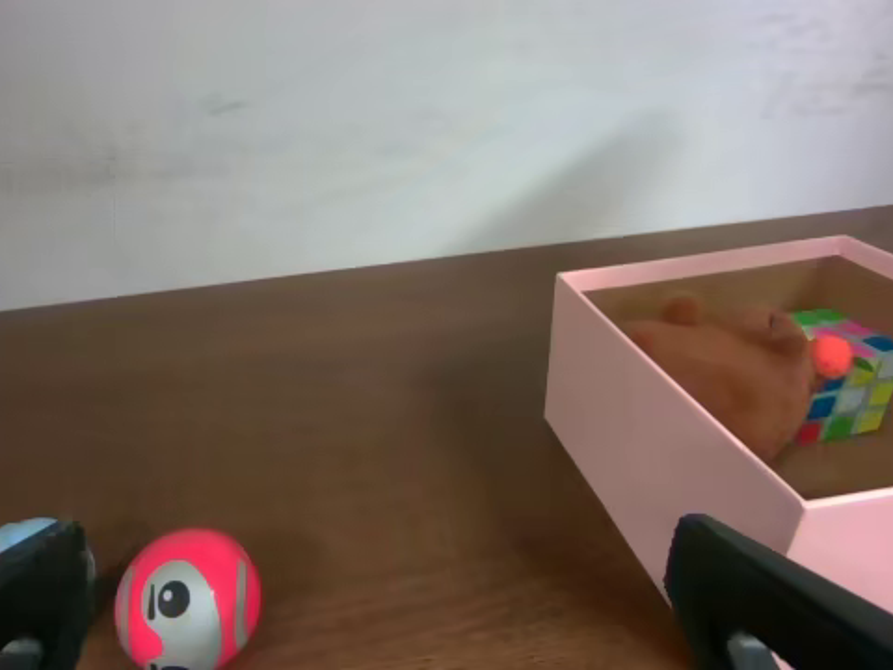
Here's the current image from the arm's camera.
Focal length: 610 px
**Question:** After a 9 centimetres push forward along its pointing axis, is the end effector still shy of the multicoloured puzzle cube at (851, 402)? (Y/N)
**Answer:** Y

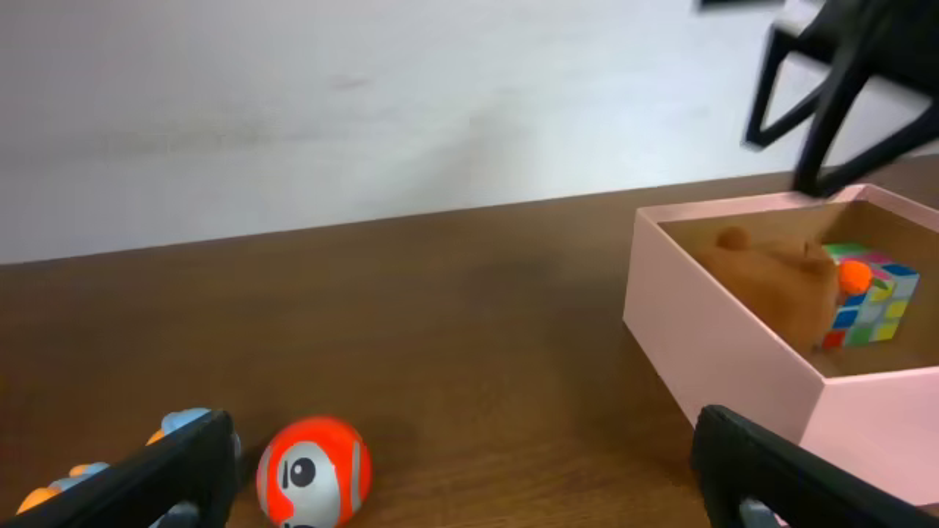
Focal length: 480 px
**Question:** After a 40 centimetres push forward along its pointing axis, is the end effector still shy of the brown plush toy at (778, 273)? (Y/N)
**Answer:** N

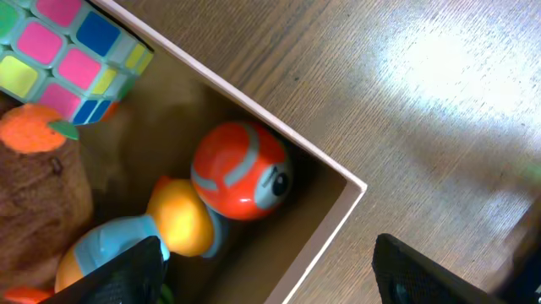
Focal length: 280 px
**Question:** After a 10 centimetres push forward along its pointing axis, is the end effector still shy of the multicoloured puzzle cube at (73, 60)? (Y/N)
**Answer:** N

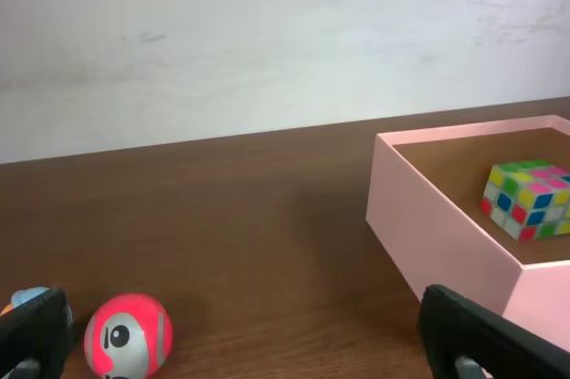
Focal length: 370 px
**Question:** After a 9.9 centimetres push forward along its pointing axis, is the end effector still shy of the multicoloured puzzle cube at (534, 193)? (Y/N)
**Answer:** Y

